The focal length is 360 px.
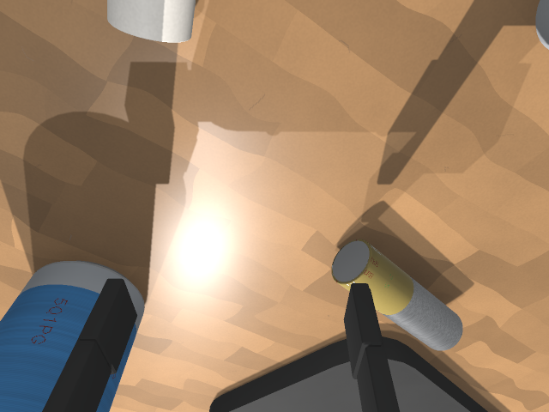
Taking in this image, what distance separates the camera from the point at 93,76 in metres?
0.114

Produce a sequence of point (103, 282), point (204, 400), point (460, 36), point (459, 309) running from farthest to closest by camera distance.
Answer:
point (204, 400) > point (459, 309) > point (103, 282) > point (460, 36)

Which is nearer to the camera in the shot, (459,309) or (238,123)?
(238,123)

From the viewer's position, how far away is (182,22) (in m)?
0.090

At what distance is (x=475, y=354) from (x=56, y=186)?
0.764 ft

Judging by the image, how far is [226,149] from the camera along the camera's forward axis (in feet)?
0.424

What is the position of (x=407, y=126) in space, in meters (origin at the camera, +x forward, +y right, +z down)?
(0.123, 0.045, -0.027)

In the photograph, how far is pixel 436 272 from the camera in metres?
0.168

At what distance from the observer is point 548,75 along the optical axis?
11.3cm

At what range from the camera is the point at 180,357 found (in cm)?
21.4

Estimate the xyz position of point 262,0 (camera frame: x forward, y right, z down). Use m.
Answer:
(0.101, -0.003, -0.057)

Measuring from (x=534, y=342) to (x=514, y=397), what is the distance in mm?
68

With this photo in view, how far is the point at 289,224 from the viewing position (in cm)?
15.0

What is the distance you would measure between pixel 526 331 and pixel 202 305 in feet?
0.574

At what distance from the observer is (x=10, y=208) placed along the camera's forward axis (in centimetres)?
14.6

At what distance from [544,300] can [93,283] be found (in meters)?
0.214

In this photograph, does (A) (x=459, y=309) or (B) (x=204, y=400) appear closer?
(A) (x=459, y=309)

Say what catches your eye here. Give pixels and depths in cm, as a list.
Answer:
- battery [397, 295]: 14.8 cm
